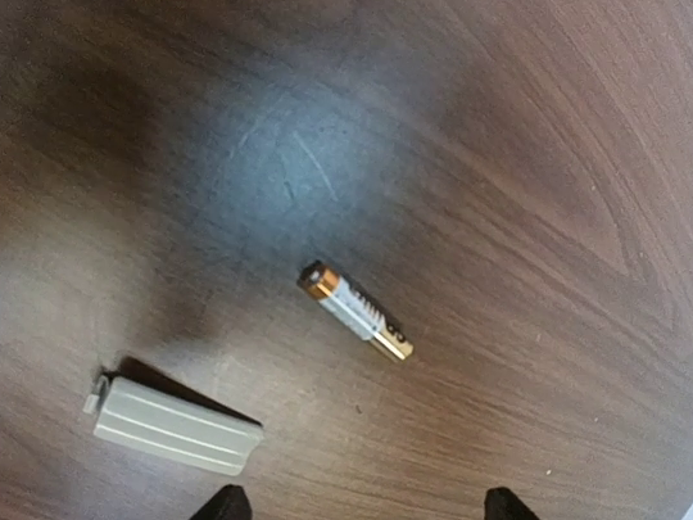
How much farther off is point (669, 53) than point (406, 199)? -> about 3.0 centimetres
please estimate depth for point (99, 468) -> about 12.5 centimetres
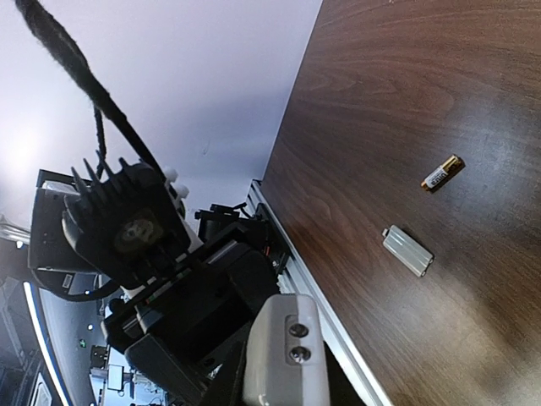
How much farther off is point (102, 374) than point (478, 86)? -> about 245.9 centimetres
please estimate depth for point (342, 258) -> about 34.4 centimetres
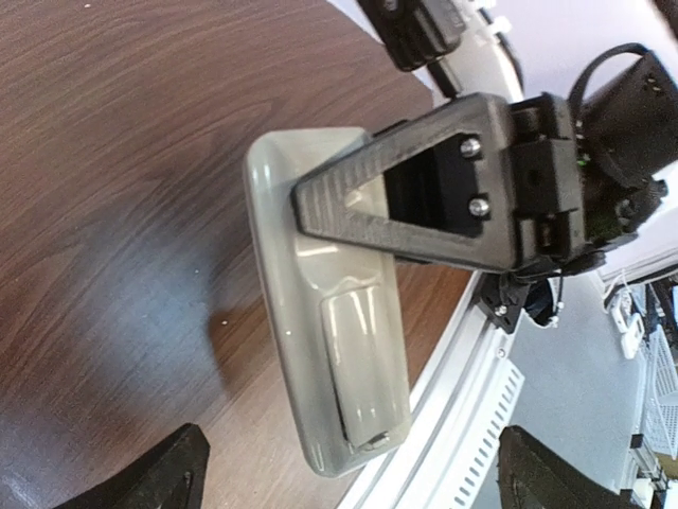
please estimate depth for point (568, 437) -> about 37.4 centimetres
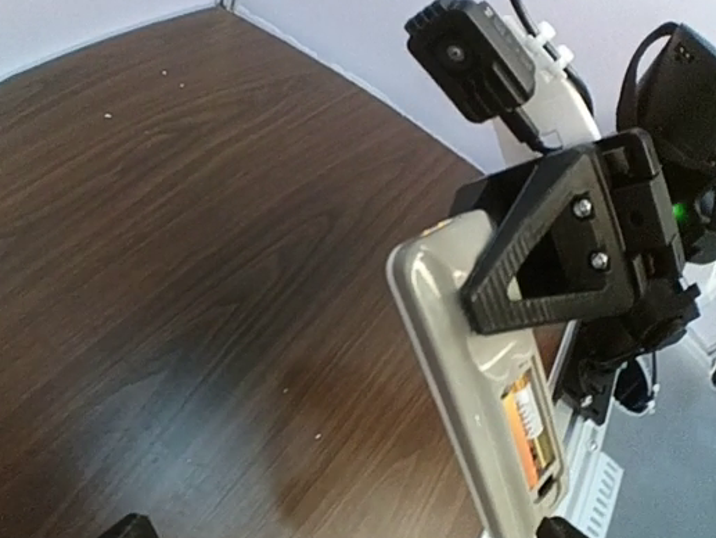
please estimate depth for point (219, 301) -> about 36.3 centimetres
